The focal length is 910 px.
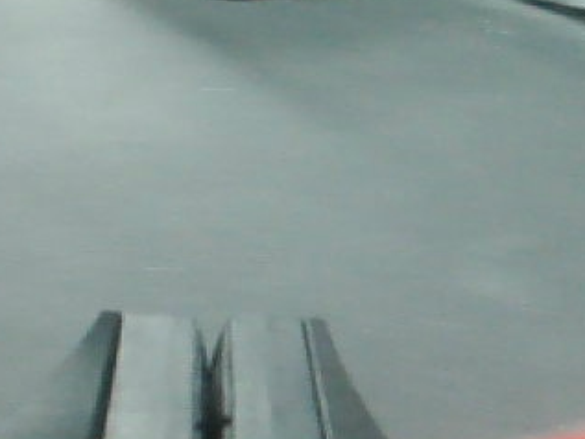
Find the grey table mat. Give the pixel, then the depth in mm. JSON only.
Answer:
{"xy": [83, 131], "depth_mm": 546}

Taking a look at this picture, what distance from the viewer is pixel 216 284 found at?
0.398 metres

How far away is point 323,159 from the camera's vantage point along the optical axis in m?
0.552

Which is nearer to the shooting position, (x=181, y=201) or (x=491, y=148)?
(x=181, y=201)

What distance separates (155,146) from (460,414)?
0.889 feet

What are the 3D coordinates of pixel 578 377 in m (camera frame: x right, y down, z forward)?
(0.107, 0.059, 0.365)

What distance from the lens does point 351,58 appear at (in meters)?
0.771

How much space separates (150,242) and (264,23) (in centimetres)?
45.5

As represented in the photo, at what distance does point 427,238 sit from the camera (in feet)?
1.541

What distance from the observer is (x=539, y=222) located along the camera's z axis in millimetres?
507

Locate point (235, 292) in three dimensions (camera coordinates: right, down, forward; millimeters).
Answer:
(-24, 31, 393)

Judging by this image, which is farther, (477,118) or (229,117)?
(477,118)

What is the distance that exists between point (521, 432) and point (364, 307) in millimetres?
92

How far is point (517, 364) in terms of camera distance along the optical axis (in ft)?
1.212

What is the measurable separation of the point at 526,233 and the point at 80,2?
0.520 meters

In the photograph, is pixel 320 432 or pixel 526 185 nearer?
pixel 320 432

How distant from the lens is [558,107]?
711 mm

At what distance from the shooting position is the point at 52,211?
443 mm
